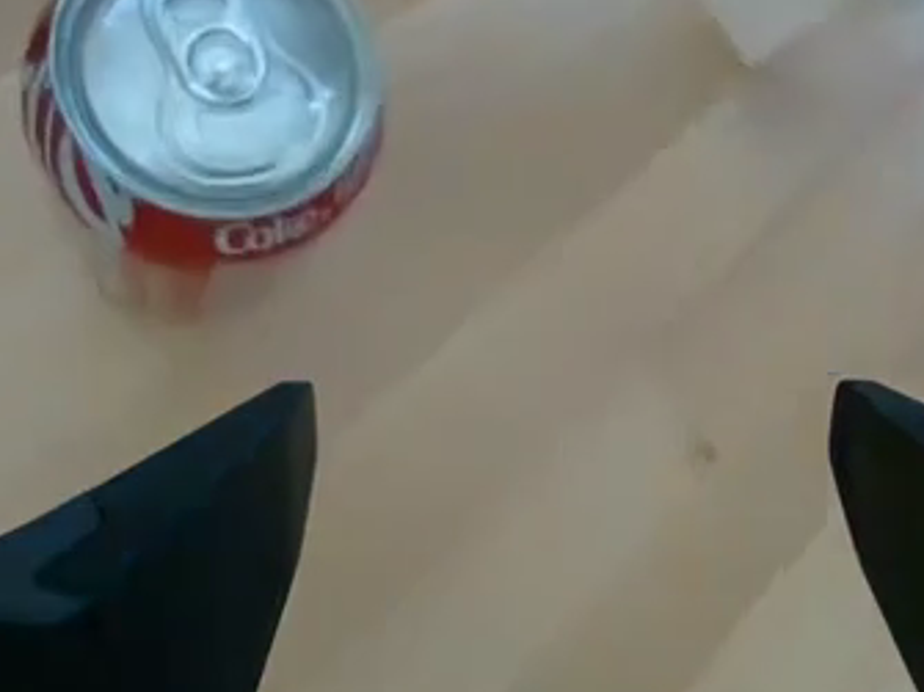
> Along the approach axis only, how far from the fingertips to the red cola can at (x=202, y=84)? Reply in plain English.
Along the tool axis, the red cola can at (x=202, y=84) sits beyond the tool tip by 2.2 inches.
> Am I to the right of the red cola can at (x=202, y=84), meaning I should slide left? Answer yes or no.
Yes.
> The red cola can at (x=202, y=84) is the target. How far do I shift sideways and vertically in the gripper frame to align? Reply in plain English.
The sideways and vertical offset from the gripper's axis to the red cola can at (x=202, y=84) is 2.3 inches left and 1.3 inches up.
